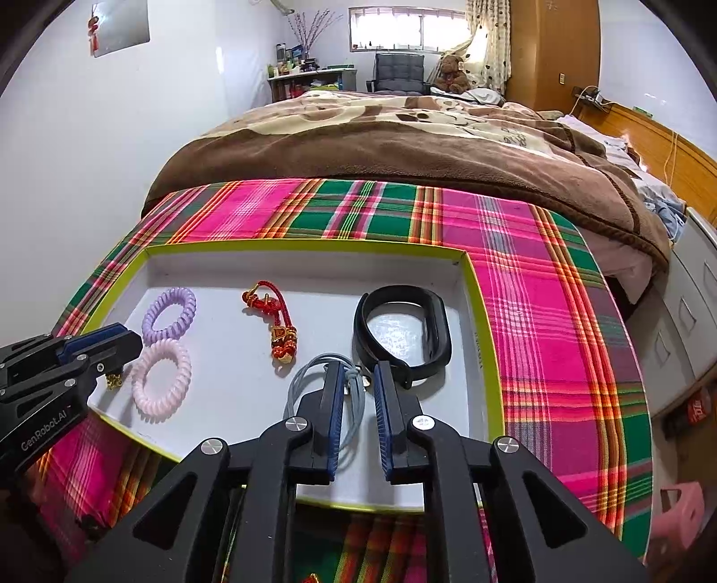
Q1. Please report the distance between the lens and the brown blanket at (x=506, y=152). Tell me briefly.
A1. The brown blanket sits 0.595 m from the camera.

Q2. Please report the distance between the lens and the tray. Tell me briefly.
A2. The tray sits 0.140 m from the camera.

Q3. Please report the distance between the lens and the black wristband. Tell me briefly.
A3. The black wristband sits 0.142 m from the camera.

